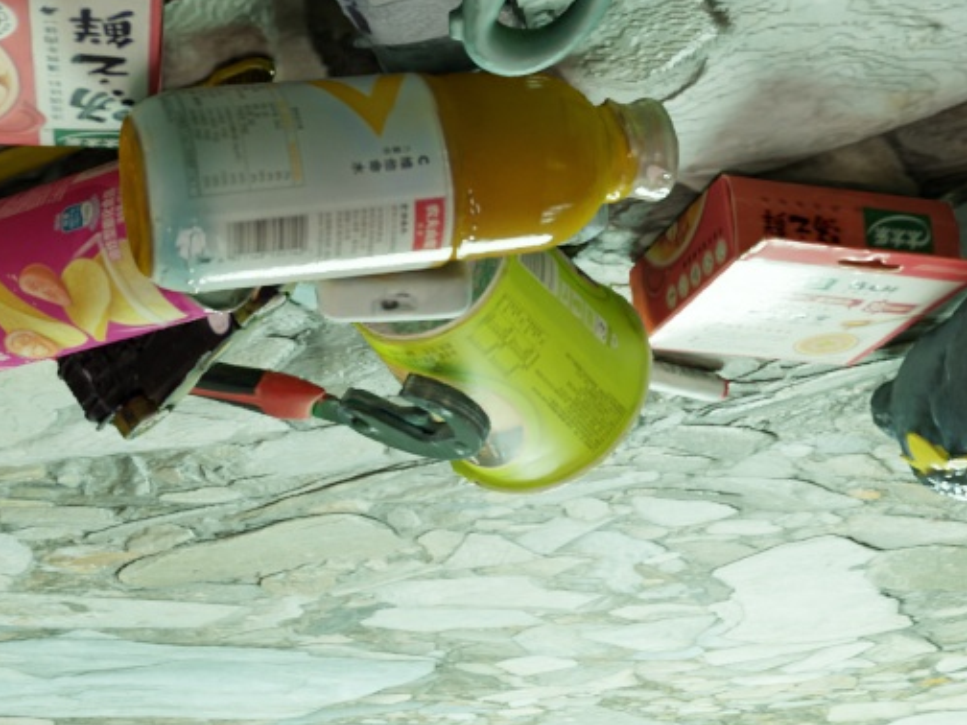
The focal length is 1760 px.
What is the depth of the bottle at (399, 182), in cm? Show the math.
Edge pixels: (123, 200), (674, 133)
Real size: about 19.0 cm
Apparent size = sqrt((674 - 123)^2 + (200 - 133)^2) = 555 px
Depth = focal length * real size / apparent size = 1760 * 19.0 / 555 = 60.3 cm
